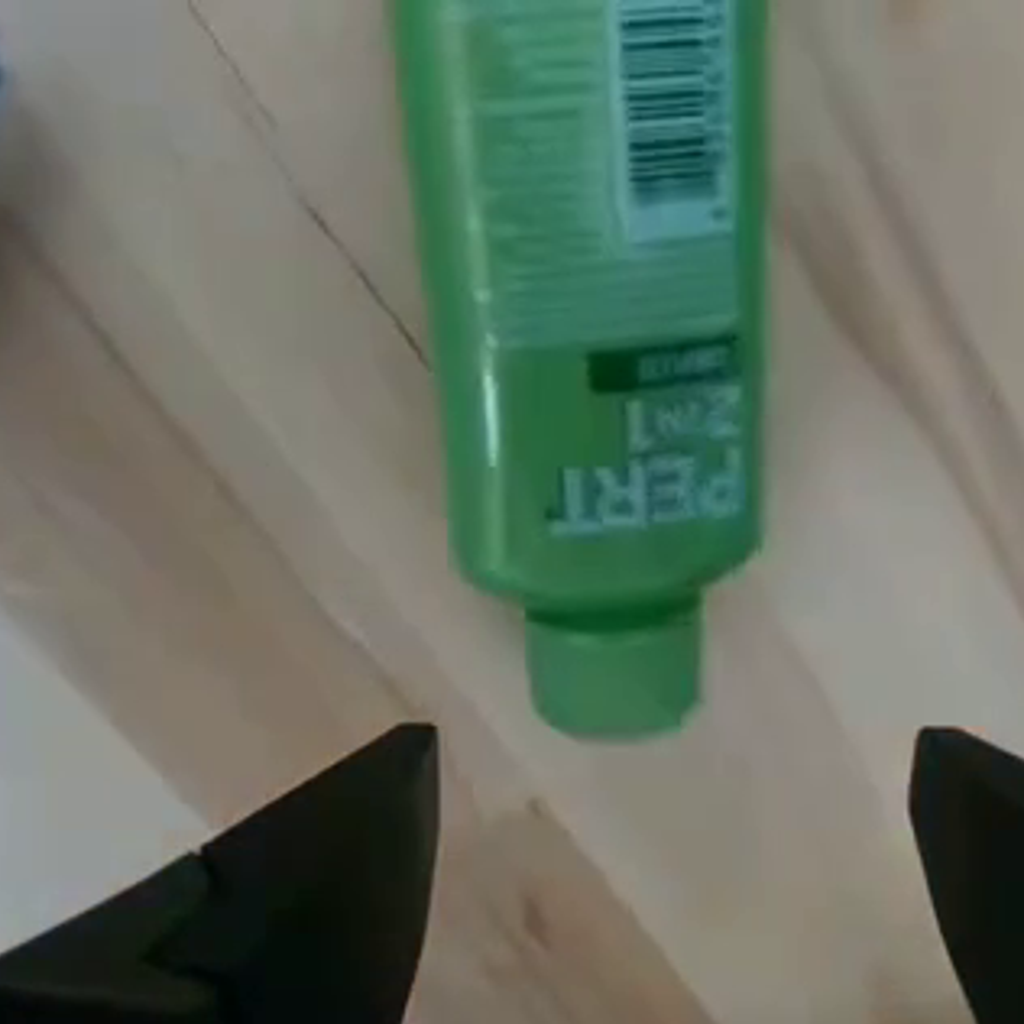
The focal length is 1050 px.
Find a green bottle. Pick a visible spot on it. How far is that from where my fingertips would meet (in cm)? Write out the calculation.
Where the fingertips would meet: pixel (679, 769), depth ≈ 10.9 cm
Green bottle: pixel (581, 98), depth ≈ 9.8 cm
Ahead = object depth − fingertip depth = 9.8 − 10.9 = -1.1 cm
Right of the fingertips ≈ -1.0 cm
Down from the fingertips ≈ -6.5 cm
Straight-line distance = √(ahead² + right² + down²) = √((-1.1)² + (-1.0)² + (-6.5)²) = 6.7 cm
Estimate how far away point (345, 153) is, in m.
0.12
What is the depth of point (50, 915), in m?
0.15
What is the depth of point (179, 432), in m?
0.13
